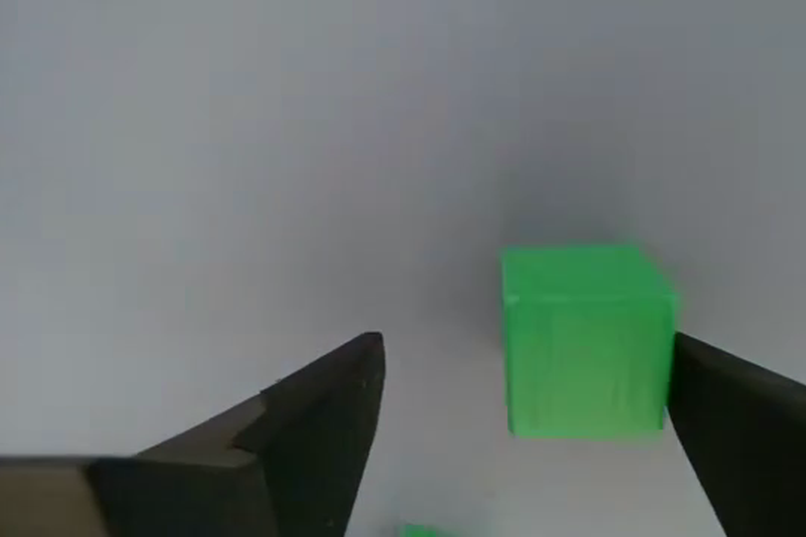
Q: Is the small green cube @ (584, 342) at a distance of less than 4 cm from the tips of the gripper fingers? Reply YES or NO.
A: YES.
